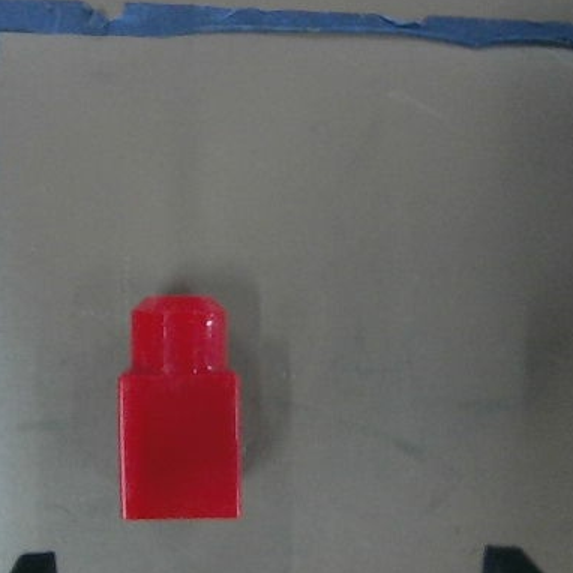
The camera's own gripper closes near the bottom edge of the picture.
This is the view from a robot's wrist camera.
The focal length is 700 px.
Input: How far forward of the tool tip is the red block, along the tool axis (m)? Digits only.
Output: 0.022
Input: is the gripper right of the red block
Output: yes
